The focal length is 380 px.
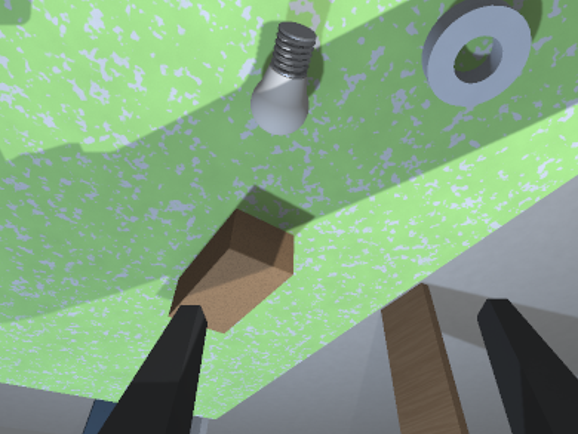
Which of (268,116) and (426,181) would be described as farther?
(426,181)

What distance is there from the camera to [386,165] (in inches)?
13.39

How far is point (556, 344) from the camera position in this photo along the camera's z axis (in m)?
2.30

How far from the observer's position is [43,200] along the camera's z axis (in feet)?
1.26

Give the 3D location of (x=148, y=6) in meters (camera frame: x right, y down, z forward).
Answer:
(-0.090, -0.136, 0.258)

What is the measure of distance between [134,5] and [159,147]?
110 millimetres

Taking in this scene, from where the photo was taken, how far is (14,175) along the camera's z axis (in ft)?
1.19

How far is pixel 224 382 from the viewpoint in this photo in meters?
0.70

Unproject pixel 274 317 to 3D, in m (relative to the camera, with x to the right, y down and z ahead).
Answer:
(-0.019, 0.143, 0.532)

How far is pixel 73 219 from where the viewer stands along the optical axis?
1.317 ft

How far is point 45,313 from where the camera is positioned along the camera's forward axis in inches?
20.97

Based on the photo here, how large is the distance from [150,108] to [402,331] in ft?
5.86

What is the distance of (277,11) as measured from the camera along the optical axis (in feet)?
0.84

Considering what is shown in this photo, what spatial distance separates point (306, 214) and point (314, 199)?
22 mm

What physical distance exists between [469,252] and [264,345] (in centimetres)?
139.0

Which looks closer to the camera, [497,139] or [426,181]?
[497,139]

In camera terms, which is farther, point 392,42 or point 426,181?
point 426,181

